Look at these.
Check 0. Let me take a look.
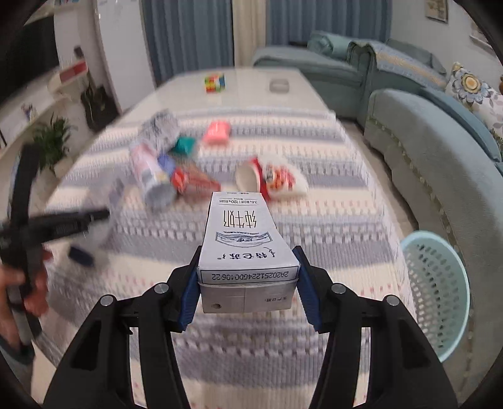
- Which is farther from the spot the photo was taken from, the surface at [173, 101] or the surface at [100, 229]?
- the surface at [173, 101]
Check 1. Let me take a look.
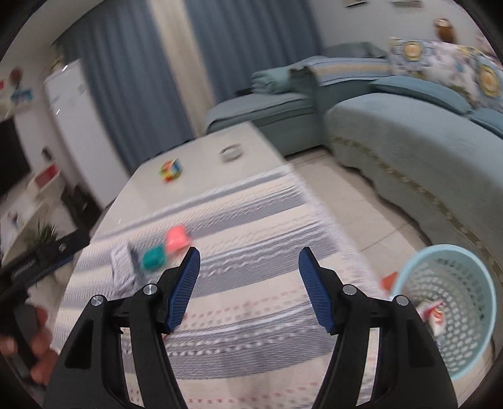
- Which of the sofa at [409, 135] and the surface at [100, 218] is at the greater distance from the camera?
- the surface at [100, 218]
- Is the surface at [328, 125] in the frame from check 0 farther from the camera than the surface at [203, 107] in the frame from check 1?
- no
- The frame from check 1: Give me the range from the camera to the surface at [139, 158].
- 197.2cm
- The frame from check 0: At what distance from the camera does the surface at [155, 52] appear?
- 142.7cm
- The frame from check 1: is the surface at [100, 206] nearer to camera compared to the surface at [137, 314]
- no
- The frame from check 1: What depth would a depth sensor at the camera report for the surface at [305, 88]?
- 108.2cm
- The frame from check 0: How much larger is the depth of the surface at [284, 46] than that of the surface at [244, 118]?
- 110.4cm
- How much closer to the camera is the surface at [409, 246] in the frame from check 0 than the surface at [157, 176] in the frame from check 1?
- 44.4cm
